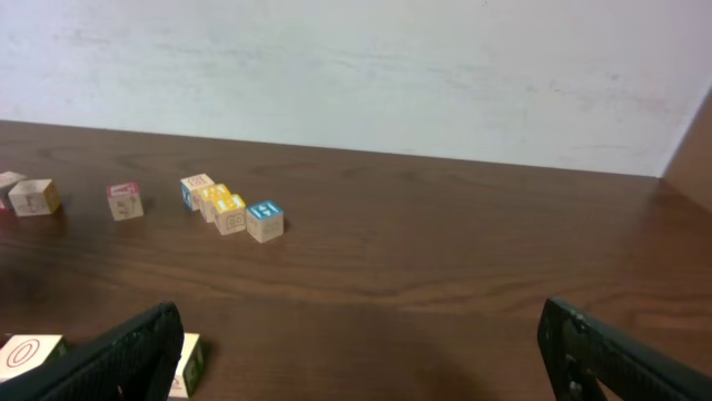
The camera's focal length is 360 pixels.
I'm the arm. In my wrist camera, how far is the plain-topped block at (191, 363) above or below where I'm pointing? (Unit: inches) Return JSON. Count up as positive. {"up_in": -5.0}
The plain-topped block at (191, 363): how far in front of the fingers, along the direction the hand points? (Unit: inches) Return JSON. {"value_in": 3.9}
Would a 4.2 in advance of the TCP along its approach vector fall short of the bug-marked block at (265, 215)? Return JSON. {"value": true}
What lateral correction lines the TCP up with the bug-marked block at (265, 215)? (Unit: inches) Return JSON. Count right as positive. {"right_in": -3.7}
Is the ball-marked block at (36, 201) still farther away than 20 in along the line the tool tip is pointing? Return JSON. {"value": false}
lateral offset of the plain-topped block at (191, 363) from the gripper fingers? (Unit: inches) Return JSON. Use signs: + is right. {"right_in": -4.2}
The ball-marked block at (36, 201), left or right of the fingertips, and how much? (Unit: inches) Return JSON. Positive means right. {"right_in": -13.4}
